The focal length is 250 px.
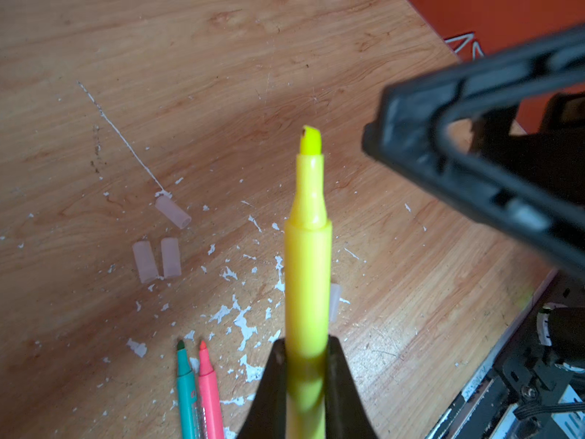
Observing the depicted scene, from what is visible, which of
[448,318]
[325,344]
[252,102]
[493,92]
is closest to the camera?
[493,92]

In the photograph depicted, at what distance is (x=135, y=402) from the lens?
223mm

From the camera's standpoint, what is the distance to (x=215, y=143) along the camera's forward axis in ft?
1.007

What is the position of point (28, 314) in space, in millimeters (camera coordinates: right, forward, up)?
(-231, 229, -78)

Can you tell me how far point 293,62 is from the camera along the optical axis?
0.367 meters

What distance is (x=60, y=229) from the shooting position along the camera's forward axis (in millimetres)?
253

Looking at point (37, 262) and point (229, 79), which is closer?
point (37, 262)

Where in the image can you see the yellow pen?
(308, 259)

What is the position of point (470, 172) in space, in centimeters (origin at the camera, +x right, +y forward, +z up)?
(4.0, 5.3, 1.0)

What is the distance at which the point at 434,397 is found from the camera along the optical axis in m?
0.262

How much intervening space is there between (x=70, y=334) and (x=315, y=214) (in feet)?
0.902

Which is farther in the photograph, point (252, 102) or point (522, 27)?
point (522, 27)

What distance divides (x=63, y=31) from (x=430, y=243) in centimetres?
53.3

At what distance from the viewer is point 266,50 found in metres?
0.365

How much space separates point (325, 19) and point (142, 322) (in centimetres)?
48.4

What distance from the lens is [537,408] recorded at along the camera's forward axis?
0.894 feet

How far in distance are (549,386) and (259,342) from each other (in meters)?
0.340

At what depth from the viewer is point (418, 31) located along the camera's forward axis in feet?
1.455
